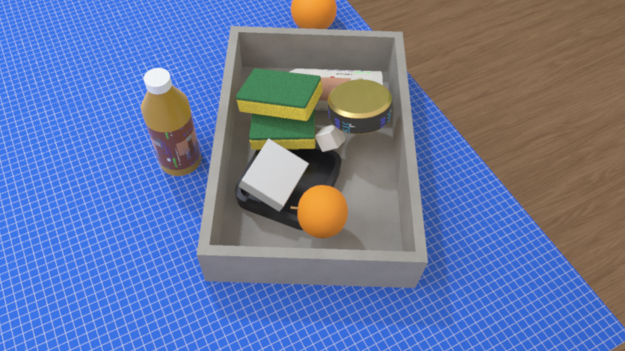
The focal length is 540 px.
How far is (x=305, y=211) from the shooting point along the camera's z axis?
2.107ft

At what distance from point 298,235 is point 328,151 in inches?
5.09

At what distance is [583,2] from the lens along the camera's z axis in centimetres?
216.3

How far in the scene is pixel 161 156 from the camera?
72.1 centimetres

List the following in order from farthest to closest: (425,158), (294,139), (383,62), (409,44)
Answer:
1. (409,44)
2. (383,62)
3. (425,158)
4. (294,139)

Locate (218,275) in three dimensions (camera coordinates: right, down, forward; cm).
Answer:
(-11.3, 12.0, 65.2)

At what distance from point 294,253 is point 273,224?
0.109 meters

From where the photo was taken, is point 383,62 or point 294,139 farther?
point 383,62

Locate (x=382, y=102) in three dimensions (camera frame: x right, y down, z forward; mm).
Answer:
(91, -95, 708)

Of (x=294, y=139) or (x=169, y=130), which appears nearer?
(x=169, y=130)

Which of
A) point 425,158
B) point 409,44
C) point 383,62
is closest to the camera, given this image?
point 425,158

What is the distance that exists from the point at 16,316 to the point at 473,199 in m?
0.598

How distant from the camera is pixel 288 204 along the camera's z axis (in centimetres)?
72.7

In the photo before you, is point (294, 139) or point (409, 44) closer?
point (294, 139)

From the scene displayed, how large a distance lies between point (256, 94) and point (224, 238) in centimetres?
19.7

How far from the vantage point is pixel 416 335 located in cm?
64.0

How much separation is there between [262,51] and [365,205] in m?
0.299

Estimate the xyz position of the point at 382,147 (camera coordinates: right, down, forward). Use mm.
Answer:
(102, -41, 790)

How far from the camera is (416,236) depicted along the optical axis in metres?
0.629

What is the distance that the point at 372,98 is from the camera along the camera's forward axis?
0.716 meters

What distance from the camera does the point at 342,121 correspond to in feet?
2.325

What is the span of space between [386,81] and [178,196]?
372 mm

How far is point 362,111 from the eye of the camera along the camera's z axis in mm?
697
